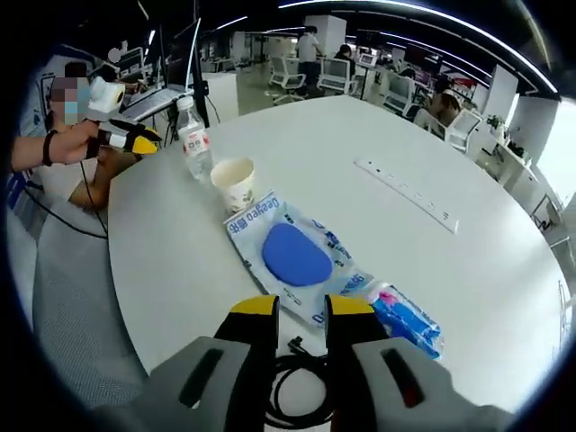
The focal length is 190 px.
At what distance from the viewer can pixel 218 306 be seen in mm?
207

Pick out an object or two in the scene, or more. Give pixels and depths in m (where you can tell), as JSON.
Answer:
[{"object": "small blue wrapped pack", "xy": [407, 320], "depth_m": 0.180}, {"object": "coiled black cable", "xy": [301, 388]}, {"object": "white power strip", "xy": [407, 193], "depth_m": 0.366}]

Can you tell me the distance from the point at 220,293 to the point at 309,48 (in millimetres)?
3735

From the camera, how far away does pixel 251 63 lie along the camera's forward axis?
166.22 inches

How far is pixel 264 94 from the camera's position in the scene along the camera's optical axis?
3.18 meters

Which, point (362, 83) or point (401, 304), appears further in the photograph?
point (362, 83)

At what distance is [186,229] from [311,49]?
364.7 cm

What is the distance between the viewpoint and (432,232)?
298 millimetres

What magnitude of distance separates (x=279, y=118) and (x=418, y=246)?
0.56 meters

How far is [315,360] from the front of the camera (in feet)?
0.52

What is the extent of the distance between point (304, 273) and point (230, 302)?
0.341ft

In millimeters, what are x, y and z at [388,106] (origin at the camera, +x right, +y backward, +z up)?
(1295, -2162, 1466)

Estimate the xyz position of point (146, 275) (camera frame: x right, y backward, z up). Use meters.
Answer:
(-0.235, -0.216, -0.102)

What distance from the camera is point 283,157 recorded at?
425mm

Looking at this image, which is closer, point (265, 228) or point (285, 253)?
point (285, 253)

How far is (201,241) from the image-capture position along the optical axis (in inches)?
10.58

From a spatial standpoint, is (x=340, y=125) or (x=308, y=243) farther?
(x=340, y=125)

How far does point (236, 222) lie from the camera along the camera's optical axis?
0.28m
